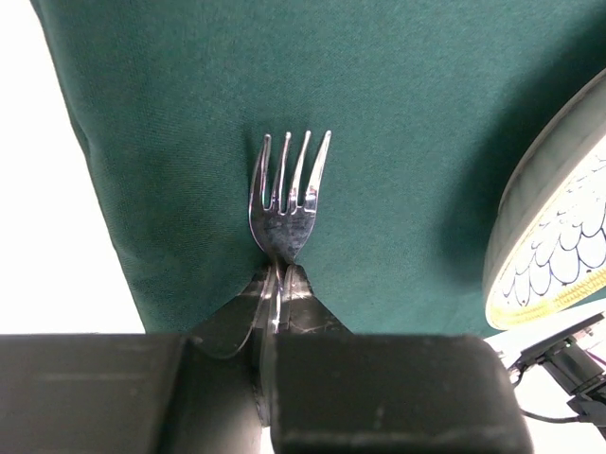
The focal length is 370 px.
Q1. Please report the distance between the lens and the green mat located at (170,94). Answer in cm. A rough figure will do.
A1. 9 centimetres.

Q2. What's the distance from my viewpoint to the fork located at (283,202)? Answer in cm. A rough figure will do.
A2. 12 centimetres.

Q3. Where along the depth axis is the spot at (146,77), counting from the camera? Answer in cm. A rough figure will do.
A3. 8 centimetres.

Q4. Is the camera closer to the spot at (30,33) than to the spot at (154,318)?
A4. Yes.

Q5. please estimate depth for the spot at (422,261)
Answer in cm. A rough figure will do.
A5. 20 centimetres.

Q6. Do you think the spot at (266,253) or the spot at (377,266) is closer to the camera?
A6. The spot at (266,253).

